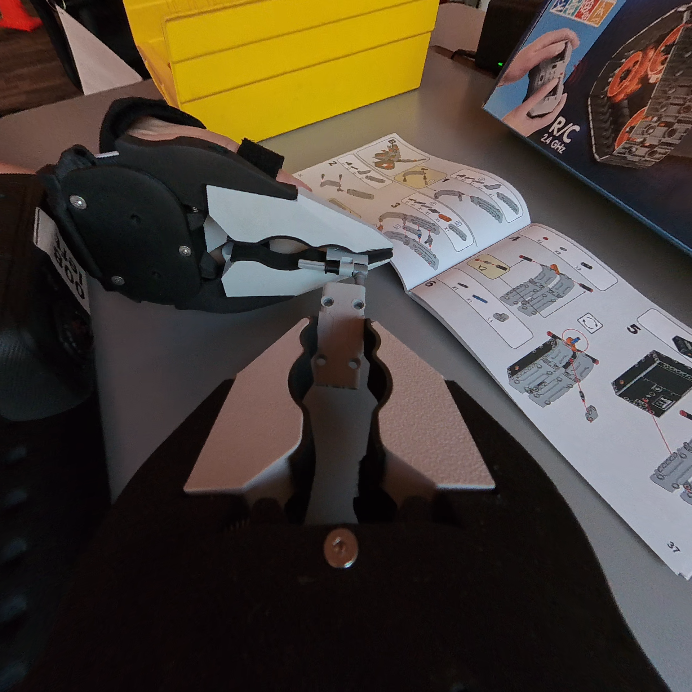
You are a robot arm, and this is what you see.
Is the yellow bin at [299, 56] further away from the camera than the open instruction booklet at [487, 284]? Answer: Yes.
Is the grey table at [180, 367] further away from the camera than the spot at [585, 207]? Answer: No.
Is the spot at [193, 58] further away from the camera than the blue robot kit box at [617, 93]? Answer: Yes.
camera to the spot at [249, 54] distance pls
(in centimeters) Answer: 25.4 cm.
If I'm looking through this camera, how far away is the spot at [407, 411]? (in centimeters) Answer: Roughly 8.2 cm from the viewpoint.
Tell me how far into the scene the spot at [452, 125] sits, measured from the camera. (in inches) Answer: Somewhere near 12.4 in.
